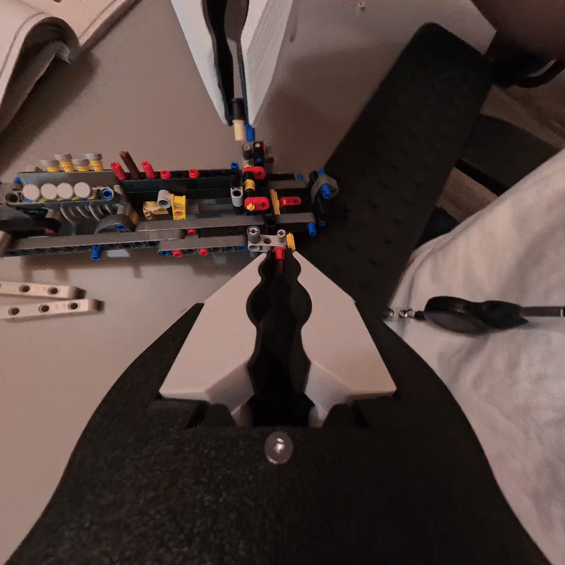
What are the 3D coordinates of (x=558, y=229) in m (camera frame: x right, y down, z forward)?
(0.159, -0.030, 0.136)

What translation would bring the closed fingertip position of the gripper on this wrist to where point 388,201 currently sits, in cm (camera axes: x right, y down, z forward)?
(8.6, -5.2, 4.1)

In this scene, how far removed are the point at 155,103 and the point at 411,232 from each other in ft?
0.784

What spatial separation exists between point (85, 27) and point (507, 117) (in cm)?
189.8

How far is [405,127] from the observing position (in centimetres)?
21.4

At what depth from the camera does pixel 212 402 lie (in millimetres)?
62

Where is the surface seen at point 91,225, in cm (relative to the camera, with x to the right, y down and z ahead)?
(-12.2, -3.7, 15.2)

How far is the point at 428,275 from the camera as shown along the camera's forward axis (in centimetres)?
18.5

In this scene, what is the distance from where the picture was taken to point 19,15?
163mm

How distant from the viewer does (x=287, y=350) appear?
0.513 feet

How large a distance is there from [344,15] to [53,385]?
428mm

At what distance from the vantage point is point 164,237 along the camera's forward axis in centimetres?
14.7

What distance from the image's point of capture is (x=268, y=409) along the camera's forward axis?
0.147 m

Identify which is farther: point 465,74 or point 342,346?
point 465,74

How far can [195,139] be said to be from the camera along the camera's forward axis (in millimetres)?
199

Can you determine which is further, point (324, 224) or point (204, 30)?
point (324, 224)

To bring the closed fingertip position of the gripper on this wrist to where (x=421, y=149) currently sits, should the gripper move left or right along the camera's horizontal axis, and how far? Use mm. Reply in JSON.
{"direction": "right", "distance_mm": 124}

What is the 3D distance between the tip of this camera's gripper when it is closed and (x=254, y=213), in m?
0.037

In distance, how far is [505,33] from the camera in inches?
9.07

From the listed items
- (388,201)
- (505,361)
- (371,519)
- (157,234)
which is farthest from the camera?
(388,201)

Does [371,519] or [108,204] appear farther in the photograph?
[108,204]

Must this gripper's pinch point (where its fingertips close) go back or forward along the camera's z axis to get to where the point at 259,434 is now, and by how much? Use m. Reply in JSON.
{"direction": "back", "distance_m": 0.101}

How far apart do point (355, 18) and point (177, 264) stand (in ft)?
1.079

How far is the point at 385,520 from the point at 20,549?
62 millimetres

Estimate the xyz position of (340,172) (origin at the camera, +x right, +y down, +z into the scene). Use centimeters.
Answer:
(4.7, -8.9, 19.3)

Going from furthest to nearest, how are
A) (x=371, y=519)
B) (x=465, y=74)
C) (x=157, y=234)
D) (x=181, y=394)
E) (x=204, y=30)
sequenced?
1. (x=465, y=74)
2. (x=157, y=234)
3. (x=204, y=30)
4. (x=181, y=394)
5. (x=371, y=519)
